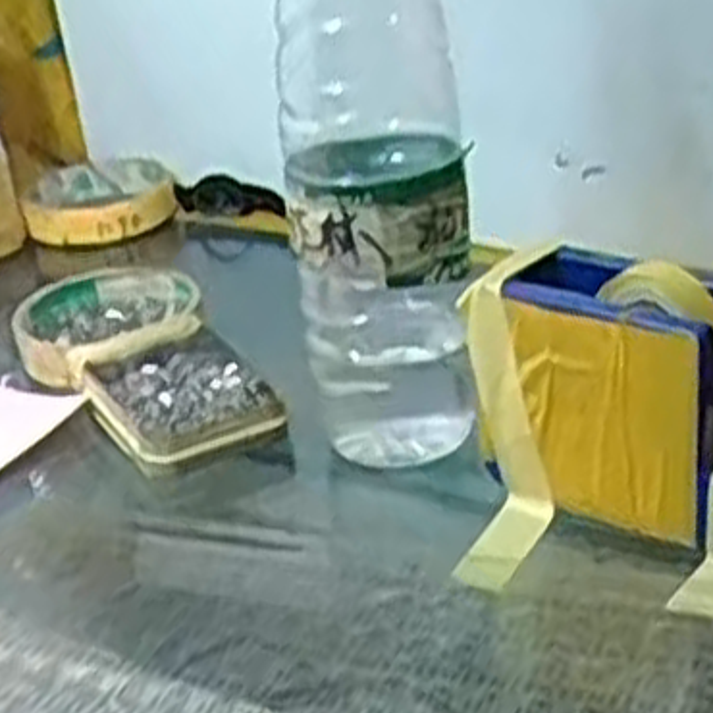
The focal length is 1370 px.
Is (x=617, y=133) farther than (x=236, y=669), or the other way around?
(x=617, y=133)

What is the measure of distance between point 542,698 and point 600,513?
10.2 centimetres

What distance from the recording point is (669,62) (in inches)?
25.31

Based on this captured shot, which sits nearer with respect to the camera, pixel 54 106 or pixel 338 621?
pixel 338 621

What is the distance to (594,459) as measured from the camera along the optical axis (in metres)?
0.467

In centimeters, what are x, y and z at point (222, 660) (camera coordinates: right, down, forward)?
(-4.2, 9.5, 42.7)

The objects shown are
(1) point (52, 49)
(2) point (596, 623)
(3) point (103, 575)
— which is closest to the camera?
(2) point (596, 623)

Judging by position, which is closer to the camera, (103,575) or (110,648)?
(110,648)

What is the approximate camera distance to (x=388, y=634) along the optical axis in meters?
0.428

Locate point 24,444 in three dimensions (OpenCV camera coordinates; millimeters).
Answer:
(-138, 37, 587)

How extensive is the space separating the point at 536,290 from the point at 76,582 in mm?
187

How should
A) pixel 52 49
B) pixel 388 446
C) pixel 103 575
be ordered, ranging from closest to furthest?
pixel 103 575 → pixel 388 446 → pixel 52 49

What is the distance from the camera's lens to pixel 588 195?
2.425 feet

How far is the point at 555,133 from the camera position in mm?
757

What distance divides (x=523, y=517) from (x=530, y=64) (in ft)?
1.089

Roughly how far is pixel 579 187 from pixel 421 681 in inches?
14.89

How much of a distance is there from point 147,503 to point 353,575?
10.6 cm

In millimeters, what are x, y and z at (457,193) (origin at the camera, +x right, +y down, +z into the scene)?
(37, -59, 505)

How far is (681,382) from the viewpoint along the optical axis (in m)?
0.431

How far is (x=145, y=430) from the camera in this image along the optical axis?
563 mm

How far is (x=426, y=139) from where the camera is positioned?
0.521 m

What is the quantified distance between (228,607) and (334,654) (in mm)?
47

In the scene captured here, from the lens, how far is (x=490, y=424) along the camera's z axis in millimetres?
497
